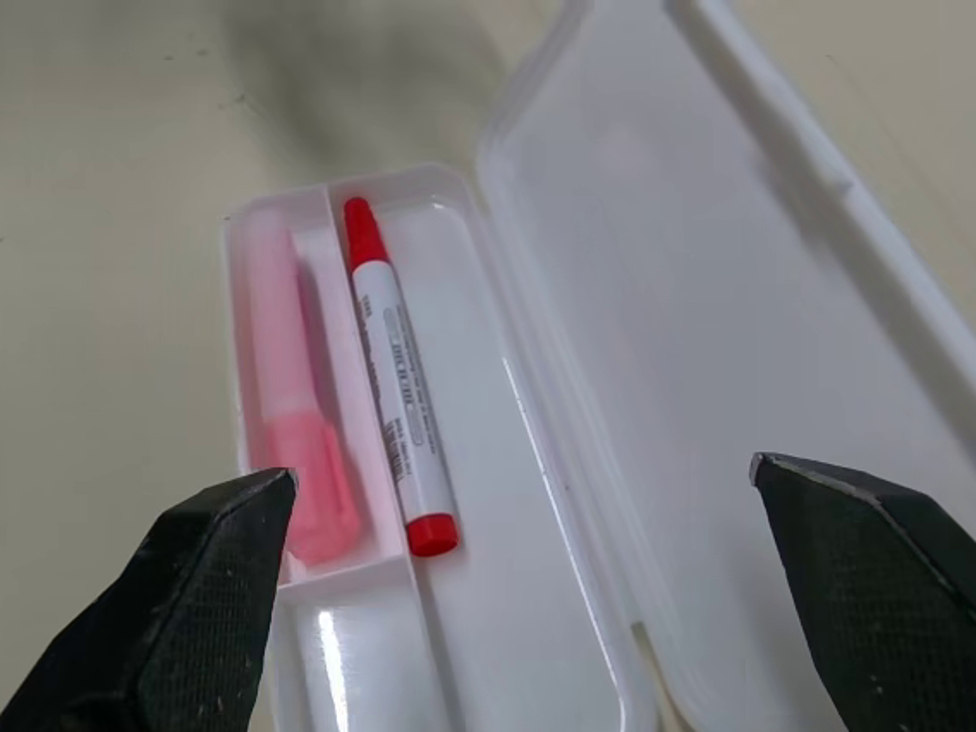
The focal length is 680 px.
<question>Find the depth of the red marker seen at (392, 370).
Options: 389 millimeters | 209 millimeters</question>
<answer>209 millimeters</answer>
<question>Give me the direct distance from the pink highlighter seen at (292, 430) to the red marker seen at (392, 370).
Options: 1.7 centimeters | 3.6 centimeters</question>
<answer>3.6 centimeters</answer>
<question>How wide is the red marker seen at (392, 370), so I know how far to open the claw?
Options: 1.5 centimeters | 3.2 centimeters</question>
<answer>1.5 centimeters</answer>
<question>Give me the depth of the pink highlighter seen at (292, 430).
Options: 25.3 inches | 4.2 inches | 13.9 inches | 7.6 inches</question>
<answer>7.6 inches</answer>
